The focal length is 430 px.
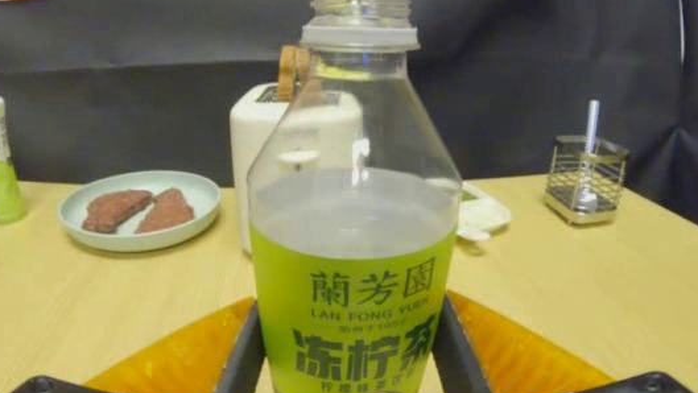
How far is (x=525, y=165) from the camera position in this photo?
769mm

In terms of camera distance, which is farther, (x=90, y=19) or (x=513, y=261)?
(x=90, y=19)

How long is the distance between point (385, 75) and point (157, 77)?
0.622 meters

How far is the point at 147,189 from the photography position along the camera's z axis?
21.70 inches

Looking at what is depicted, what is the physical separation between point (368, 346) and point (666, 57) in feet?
3.313

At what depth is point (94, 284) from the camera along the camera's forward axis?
0.336m

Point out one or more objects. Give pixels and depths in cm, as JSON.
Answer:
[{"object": "uncapped juice bottle", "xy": [351, 271], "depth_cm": 10.3}]

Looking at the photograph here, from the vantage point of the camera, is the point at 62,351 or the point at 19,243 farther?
the point at 19,243

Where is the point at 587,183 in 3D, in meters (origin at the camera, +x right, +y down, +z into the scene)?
(0.287, -0.007, 0.456)

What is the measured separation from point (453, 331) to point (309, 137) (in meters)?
0.080

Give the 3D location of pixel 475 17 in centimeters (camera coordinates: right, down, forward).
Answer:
(22.2, -34.8, 65.1)

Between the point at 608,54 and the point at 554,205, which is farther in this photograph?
the point at 608,54

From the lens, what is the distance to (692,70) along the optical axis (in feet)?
2.272

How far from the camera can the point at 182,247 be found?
1.416 feet

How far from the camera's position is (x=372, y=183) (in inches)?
4.13

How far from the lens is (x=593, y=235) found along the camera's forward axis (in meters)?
0.446

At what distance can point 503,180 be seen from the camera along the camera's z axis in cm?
64.5

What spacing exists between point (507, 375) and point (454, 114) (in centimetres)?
67.1
